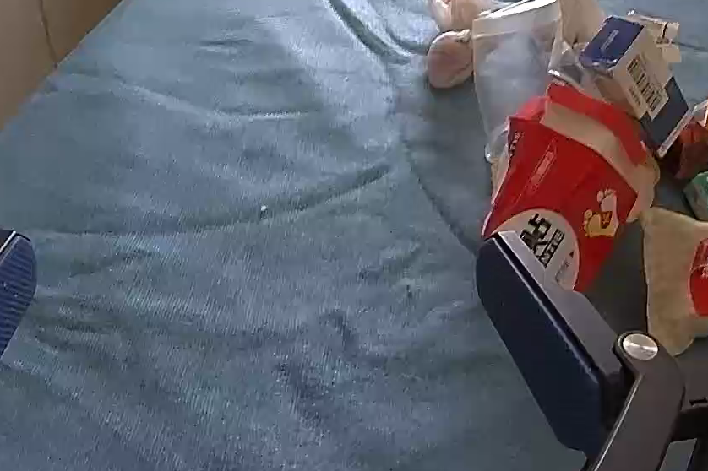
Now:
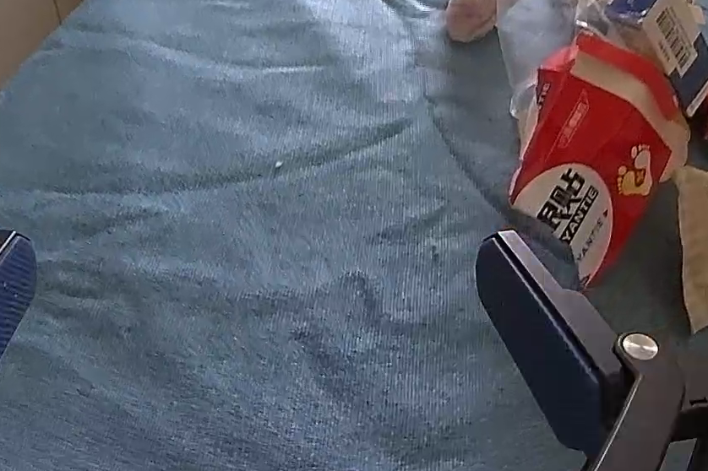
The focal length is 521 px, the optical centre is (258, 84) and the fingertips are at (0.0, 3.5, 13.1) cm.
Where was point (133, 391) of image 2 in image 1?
[128, 417]
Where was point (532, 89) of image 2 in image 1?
[505, 137]
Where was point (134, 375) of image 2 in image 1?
[129, 402]
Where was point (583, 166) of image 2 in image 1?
[550, 212]
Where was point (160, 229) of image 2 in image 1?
[152, 268]
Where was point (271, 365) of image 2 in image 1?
[256, 395]
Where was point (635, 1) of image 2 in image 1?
[608, 48]
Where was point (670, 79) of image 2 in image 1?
[641, 123]
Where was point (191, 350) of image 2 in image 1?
[182, 380]
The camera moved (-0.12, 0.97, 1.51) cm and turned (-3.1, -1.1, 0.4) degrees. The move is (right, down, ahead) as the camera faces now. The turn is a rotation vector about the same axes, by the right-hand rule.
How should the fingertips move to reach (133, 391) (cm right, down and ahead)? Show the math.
Same point in image 1: (128, 417)
Lens distortion: too large to triangulate
Estimated depth: about 14.6 cm
Right of the camera: about -4.1 cm
Down from the camera: about 10.1 cm
Offset = (right, down, depth) - fingertips = (-4.1, 10.1, 14.6) - (0.0, 3.5, 13.1) = (-4.1, 6.6, 1.5) cm
Between the fingers? no
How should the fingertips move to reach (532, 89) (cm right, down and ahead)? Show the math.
Same point in image 1: (505, 137)
Lens distortion: too large to triangulate
Estimated depth: about 23.7 cm
Right of the camera: about 13.8 cm
Down from the camera: about 0.3 cm
Offset = (right, down, depth) - fingertips = (13.8, 0.3, 23.7) - (0.0, 3.5, 13.1) = (13.8, -3.2, 10.6) cm
Between the fingers? no
